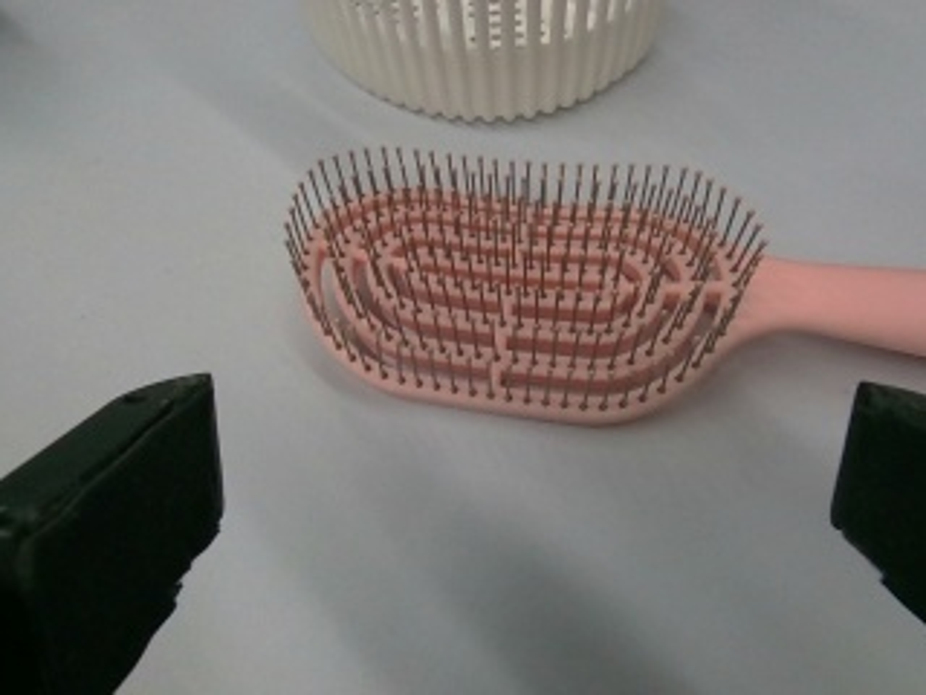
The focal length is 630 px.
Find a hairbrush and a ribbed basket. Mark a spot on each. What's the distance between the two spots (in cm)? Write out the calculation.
Hairbrush: pixel (531, 305), depth ≈ 16.8 cm
Ribbed basket: pixel (487, 50), depth ≈ 19.6 cm
Offset in the image plane ≈ 8.2 cm
Depth offset = 19.6 - 16.8 = 2.8 cm
Straight-line distance = √(offset in the image plane² + depth offset²) = √(8.2² + 2.8²) = 8.7 cm
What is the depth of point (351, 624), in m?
0.144
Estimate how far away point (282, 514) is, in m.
0.159
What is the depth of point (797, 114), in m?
0.213
